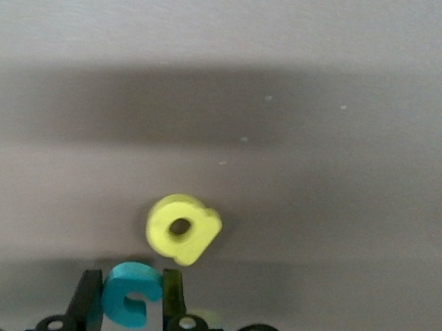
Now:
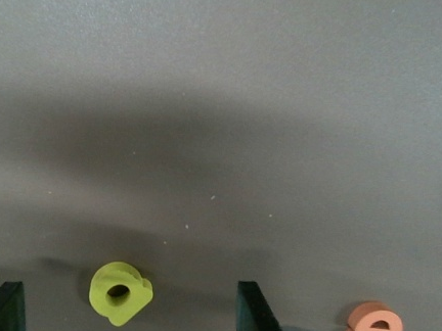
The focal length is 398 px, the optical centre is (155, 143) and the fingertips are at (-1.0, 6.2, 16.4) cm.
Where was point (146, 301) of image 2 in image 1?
[214, 233]
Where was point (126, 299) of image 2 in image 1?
[191, 233]
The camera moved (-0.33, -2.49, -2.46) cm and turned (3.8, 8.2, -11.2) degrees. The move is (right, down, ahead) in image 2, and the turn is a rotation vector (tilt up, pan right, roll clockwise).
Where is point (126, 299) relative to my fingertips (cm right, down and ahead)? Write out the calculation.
Match in image 1: (191, 233)
Lens distortion: small
Without the rotation = (191, 233) rotated by (-3.8, -8.2, 11.2) degrees = (113, 261)
Disparity in y = 261 - 299 = -38 px
Pixels from centre = 261 - 143 = 118 px
Depth = (focal length · move down - pixels from centre · move ahead) / disparity = (398 · (-2.49) - 118 · (-2.46)) / (-38) = (-991.02 - (-290.28)) / (-38) = -700.74 / (-38) = 18.4 cm
Right of the camera = (x - centre x) · depth / focal length = (126 - 155) · 18.4 / 398 = -1.3 cm
Down from the camera = (y - centre y) · depth / focal length = (299 - 143) · 18.4 / 398 = 7.2 cm
Offset = (right, down, depth) - fingertips = (-1.3, 7.2, 18.4) - (-1.0, 6.2, 16.4) = (-0.3, 1.0, 2.0) cm
Would the fingertips close on that exact spot? no
